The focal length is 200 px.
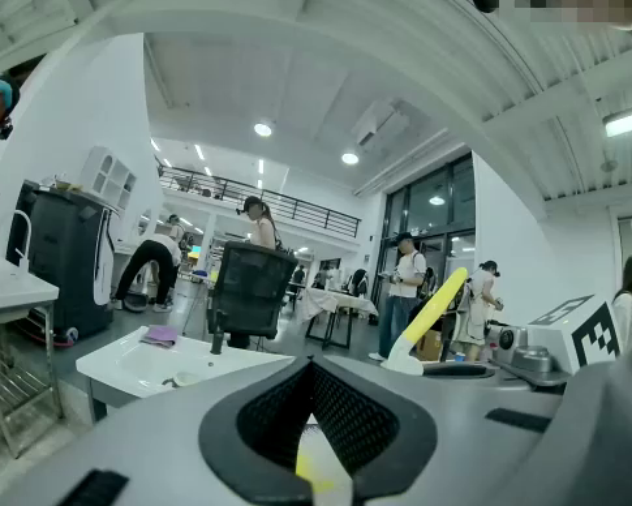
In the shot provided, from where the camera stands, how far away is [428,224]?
16.454 ft

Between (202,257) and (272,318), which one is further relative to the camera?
(202,257)

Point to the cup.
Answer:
(186, 380)

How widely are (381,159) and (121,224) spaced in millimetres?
6964

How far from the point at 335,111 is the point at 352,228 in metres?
4.107

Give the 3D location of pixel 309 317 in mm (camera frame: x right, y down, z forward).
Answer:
(-85, 887, 2610)

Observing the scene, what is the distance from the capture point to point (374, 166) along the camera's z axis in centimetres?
643.5

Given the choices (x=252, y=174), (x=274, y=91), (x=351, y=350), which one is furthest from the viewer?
(x=252, y=174)

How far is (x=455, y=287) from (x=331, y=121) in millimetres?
6176

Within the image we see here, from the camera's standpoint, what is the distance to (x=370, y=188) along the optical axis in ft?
23.395

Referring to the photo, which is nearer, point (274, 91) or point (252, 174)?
point (274, 91)

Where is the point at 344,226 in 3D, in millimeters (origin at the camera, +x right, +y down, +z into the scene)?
(1086, -1017, 7399)

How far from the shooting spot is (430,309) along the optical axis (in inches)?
5.77

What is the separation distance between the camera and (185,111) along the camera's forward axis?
453.8 centimetres

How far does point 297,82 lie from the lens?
394.5cm

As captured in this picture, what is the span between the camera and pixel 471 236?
3.752 m

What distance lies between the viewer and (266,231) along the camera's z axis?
184.9cm

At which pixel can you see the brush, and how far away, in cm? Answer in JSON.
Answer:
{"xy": [439, 304], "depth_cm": 14.6}

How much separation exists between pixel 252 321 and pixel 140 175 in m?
3.606
